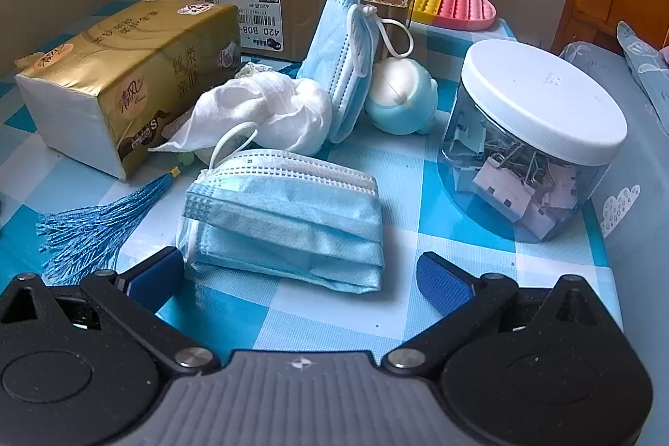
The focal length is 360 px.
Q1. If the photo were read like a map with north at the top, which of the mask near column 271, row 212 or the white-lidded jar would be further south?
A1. The mask.

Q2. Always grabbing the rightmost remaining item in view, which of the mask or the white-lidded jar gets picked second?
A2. The mask.

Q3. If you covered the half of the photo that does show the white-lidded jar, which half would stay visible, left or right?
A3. Left.

